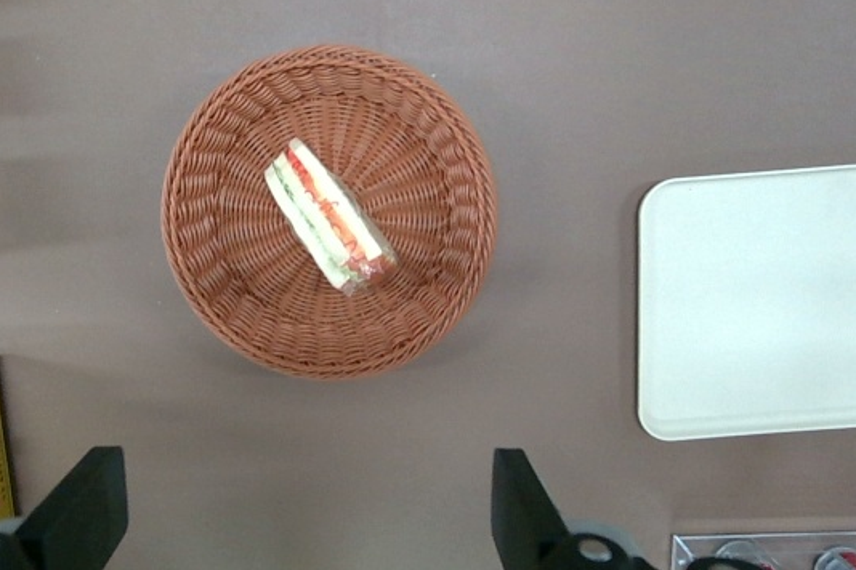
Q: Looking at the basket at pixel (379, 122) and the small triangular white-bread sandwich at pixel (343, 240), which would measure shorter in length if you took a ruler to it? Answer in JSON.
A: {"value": "small triangular white-bread sandwich"}
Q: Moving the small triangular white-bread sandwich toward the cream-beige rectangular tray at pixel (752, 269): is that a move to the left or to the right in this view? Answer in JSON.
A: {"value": "right"}
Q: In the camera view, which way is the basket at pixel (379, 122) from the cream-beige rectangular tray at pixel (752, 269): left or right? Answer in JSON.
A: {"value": "left"}
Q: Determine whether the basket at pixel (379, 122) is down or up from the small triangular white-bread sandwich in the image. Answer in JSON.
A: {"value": "up"}
